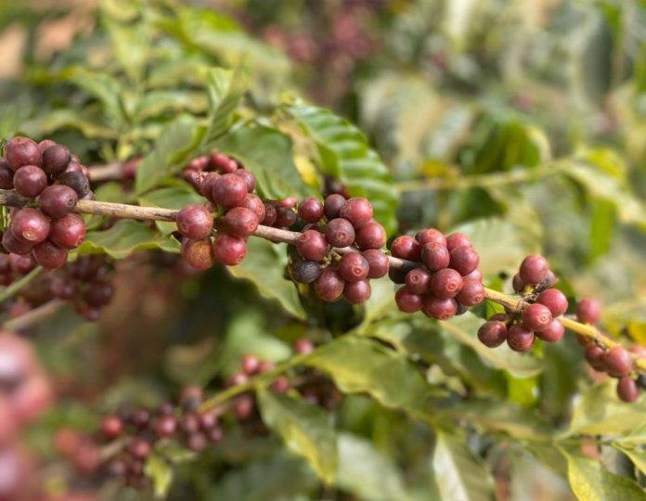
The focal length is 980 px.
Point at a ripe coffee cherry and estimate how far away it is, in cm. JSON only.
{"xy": [30, 225], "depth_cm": 34.6}
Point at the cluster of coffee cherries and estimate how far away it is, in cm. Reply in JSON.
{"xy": [437, 274], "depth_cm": 36.8}
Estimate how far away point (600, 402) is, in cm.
47.4
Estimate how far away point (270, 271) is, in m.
0.458
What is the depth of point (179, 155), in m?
0.462
